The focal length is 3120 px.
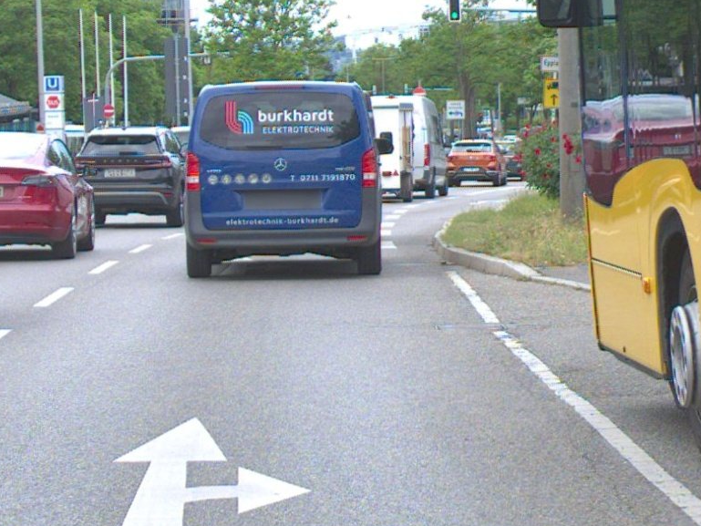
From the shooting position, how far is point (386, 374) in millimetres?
18449

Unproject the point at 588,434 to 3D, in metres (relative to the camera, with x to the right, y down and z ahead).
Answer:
(1.13, 0.80, 14.85)

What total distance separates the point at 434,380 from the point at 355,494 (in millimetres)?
5466

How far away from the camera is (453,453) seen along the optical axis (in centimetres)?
1418

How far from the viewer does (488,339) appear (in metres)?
21.4

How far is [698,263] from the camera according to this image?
13520 millimetres

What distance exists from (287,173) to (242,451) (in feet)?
48.6

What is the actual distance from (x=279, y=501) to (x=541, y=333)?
380 inches

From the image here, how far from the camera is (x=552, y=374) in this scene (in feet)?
60.2

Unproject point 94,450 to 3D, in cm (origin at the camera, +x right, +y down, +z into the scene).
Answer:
(-118, 86, 1437)

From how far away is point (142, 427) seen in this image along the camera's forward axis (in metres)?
15.4

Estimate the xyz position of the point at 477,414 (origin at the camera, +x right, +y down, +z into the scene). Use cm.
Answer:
(64, 76, 1587)

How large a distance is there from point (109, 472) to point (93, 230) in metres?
21.3

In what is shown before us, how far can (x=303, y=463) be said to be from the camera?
45.5 ft

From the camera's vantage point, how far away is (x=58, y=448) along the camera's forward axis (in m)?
14.4

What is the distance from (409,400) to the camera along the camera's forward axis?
1685 cm
